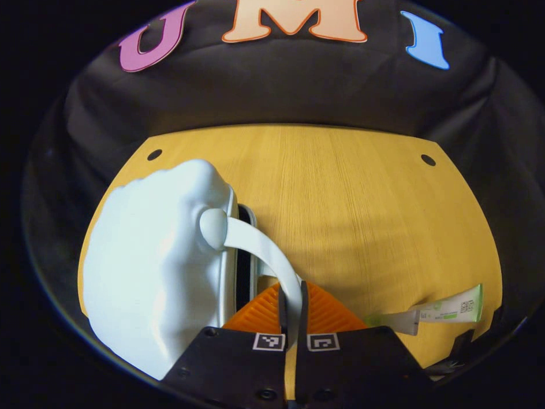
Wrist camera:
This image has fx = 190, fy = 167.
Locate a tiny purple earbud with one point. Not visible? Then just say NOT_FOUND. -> NOT_FOUND
what is distance of the wooden table at 354,204 to the camera
[centimetres] Roughly is fine. Not visible? Then just say NOT_FOUND. -> About 29 cm.
Which has the lower depth value, the spot at 370,277 or the spot at 302,199? -> The spot at 370,277.
need distance the spot at 247,237 to the pale blue suitcase at 153,267
[centimetres] Roughly is fine. Not visible? Then just say NOT_FOUND. -> About 8 cm.
